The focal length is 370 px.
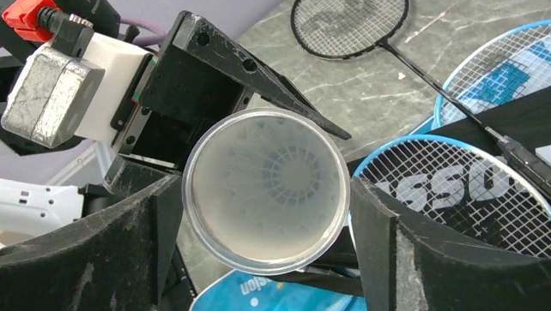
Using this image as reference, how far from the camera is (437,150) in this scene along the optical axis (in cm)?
45.4

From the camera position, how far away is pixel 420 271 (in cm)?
7.6

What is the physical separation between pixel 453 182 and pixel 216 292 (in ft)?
1.094

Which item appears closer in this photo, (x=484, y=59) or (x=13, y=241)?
(x=484, y=59)

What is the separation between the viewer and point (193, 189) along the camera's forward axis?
6.22 inches

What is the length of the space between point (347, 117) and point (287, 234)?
0.427m

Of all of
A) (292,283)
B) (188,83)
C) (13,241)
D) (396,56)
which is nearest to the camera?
(188,83)

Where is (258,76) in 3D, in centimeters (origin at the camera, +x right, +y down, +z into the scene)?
(-1.0, -4.8, 22.6)

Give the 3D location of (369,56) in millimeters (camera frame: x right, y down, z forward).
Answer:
(153, -161, 597)

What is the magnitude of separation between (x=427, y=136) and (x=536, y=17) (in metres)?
0.254

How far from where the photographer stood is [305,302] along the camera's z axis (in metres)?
0.456

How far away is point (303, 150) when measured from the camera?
0.159m

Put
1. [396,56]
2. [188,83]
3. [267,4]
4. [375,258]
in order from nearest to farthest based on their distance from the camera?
1. [375,258]
2. [188,83]
3. [396,56]
4. [267,4]

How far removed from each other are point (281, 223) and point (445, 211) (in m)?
0.325

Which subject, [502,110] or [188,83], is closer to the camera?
[188,83]

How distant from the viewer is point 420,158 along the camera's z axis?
460 millimetres

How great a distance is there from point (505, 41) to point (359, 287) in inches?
14.95

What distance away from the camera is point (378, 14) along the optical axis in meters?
0.627

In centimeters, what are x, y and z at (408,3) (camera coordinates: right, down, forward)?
(21.8, -24.9, 59.3)

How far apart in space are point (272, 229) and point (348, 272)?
0.308 m

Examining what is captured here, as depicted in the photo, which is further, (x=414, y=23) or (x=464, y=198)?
(x=414, y=23)

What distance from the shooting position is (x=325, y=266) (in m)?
0.446

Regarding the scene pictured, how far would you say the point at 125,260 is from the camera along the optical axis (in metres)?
0.098
